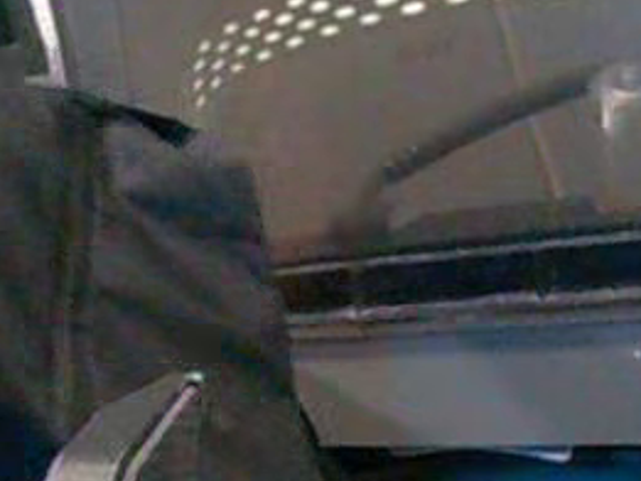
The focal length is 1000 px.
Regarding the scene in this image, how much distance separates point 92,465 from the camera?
0.091 m

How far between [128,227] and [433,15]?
0.219 metres

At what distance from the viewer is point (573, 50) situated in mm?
454

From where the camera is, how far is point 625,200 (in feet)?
1.495

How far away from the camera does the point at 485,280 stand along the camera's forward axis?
48.5 cm

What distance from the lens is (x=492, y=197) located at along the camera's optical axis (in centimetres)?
48.9

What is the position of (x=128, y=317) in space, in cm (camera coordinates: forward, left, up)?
(32.1, 6.1, -2.5)

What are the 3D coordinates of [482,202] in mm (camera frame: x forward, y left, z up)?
(492, -81, 19)

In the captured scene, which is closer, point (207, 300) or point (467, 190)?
point (207, 300)

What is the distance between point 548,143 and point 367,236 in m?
0.112

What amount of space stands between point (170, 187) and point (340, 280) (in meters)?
0.198

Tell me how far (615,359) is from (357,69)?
0.638ft

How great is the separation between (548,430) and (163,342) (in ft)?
0.733

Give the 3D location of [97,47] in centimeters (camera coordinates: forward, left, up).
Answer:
(58.8, 12.9, 11.2)

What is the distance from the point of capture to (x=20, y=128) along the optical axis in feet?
1.002

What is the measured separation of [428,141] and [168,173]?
7.62 inches

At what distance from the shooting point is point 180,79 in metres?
0.565

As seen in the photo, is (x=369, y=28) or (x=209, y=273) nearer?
(x=209, y=273)

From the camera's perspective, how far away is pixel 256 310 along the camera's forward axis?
360 mm

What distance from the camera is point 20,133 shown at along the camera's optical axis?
0.998 ft

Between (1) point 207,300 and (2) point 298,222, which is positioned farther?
(2) point 298,222
